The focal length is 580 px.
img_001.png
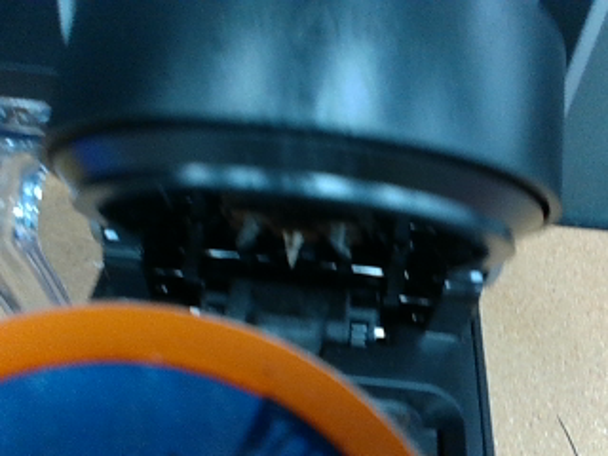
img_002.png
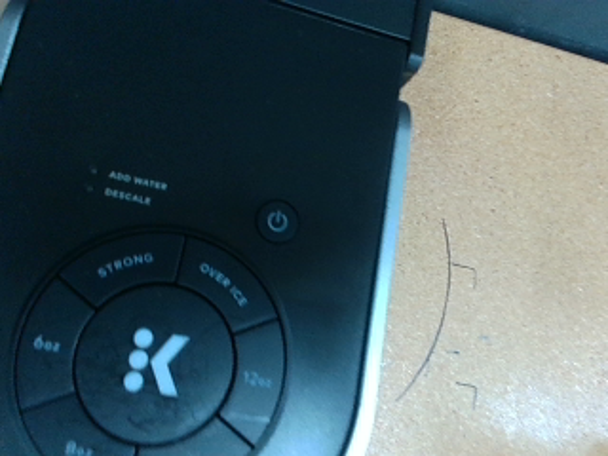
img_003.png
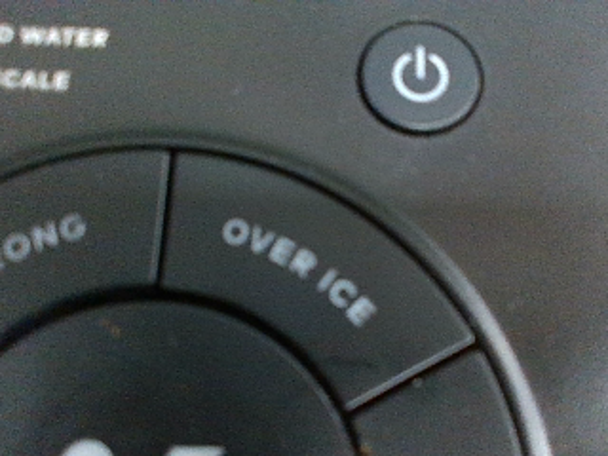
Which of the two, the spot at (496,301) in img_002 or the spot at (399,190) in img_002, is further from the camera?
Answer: The spot at (496,301) in img_002
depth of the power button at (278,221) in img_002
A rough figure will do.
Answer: ~162 mm
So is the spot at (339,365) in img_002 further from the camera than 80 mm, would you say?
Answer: Yes
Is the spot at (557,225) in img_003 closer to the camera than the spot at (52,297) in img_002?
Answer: Yes
